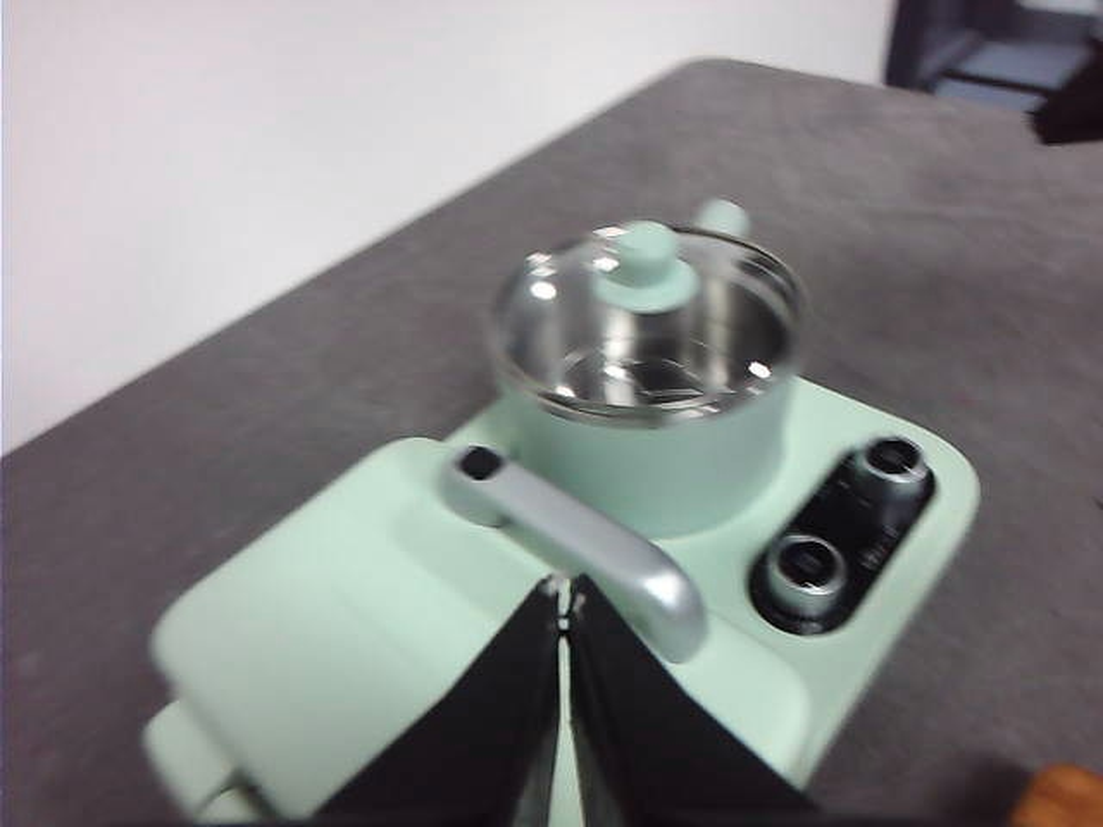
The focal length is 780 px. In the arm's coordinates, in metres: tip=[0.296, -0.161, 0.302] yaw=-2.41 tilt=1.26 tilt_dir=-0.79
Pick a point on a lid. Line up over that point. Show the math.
Lid: pixel (683, 345)
Spot straight below the gripper: below the image
Offset right in the image ≈ 0.041 m
Offset up in the image ≈ 0.284 m
Image right, in the arm's axes = (cos(yaw), sin(yaw)) = (cos(-2.41), sin(-2.41)) = (-0.744, -0.668)
Image up, in the arm's axes = (-sin(yaw), cos(yaw)) = (0.668, -0.744)
Move = offset right * image right + offset up * image up = 0.041 * (-0.744, -0.668) + 0.284 * (0.668, -0.744) = (0.159, -0.239) m
New position = tip + move = (0.296, -0.161) + (0.159, -0.239) = (0.455, -0.400) m
Distance to move = sqrt(0.159^2 + (-0.239)^2) = 0.287 m
Lined up before moving (within 0.02 m)? 0.287 >= 0.02, so no
